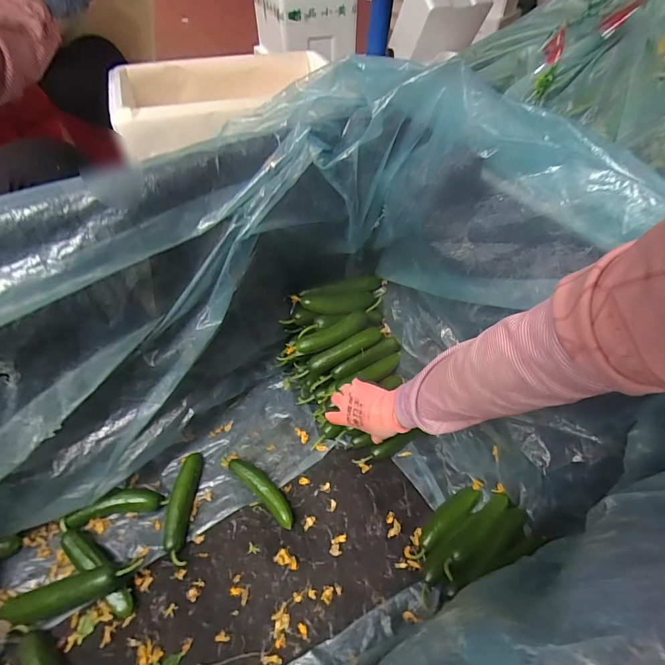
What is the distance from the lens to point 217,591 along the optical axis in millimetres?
560

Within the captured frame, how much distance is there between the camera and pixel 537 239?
39.3cm

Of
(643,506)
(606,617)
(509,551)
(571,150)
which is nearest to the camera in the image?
(606,617)

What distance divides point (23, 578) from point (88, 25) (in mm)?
1037

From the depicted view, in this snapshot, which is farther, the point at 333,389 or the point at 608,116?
the point at 333,389

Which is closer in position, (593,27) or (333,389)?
(593,27)

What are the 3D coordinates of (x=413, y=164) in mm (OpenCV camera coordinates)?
(98, -201, 453)

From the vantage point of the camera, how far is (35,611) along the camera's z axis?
51.1 cm

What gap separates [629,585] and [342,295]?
572 mm

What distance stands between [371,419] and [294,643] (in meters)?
0.323

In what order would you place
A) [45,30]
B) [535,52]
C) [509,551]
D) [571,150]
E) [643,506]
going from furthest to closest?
[45,30]
[509,551]
[535,52]
[571,150]
[643,506]

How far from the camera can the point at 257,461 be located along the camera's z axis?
2.255 feet

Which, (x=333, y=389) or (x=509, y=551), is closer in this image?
(x=509, y=551)

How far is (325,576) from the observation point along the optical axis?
57.1 cm

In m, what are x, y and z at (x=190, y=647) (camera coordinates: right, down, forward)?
(-0.195, 0.433, 0.518)

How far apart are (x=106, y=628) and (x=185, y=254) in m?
0.534

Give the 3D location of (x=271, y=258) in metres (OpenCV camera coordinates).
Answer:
(-0.096, -0.117, 0.598)

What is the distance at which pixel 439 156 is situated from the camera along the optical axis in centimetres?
42.2

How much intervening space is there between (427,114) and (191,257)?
343mm

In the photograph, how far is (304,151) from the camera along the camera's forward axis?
0.460 m

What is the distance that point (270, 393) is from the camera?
0.777 m

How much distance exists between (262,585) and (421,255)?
53.5 centimetres

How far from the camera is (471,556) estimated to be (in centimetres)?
55.3
